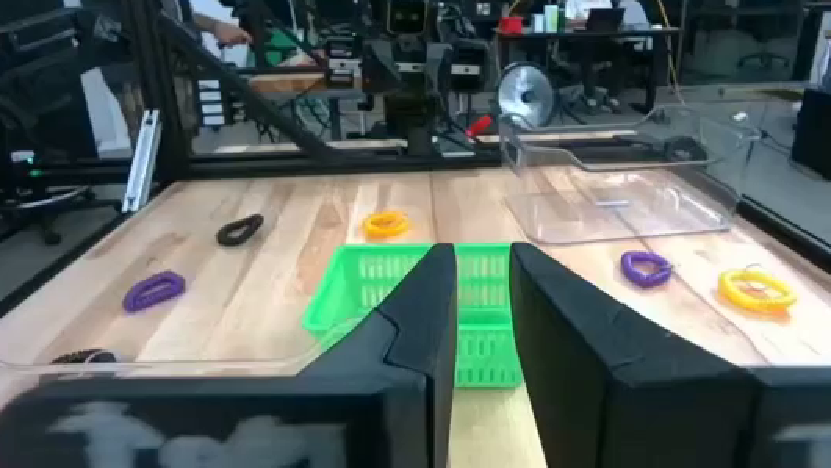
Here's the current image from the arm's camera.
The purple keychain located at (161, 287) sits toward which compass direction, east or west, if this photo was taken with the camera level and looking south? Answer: east
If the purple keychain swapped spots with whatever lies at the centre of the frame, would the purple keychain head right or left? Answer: right
